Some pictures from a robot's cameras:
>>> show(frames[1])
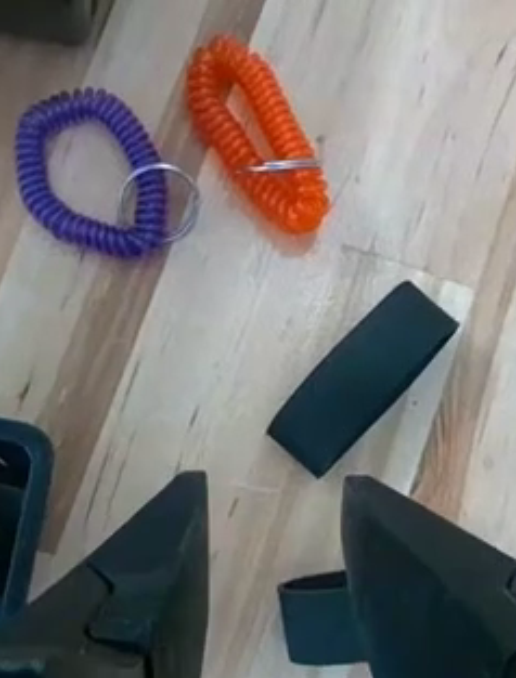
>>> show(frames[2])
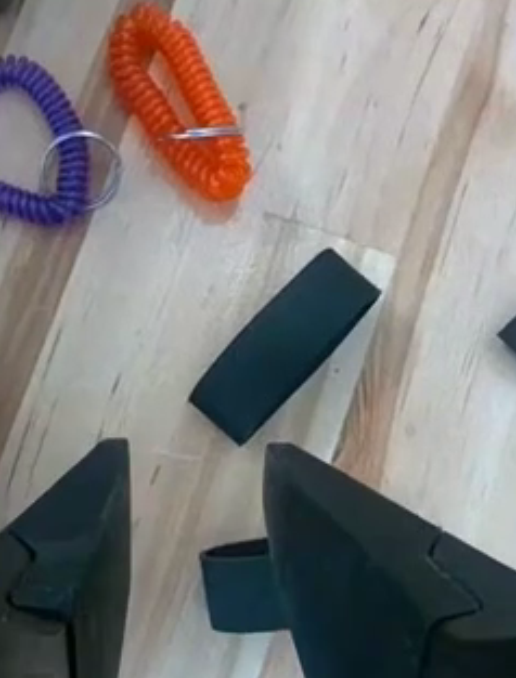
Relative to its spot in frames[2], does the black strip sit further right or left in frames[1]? right
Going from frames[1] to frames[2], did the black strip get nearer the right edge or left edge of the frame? left edge
